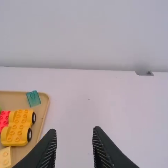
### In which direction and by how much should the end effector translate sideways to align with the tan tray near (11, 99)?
19 cm left

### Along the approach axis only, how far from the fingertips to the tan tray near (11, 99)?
28 cm

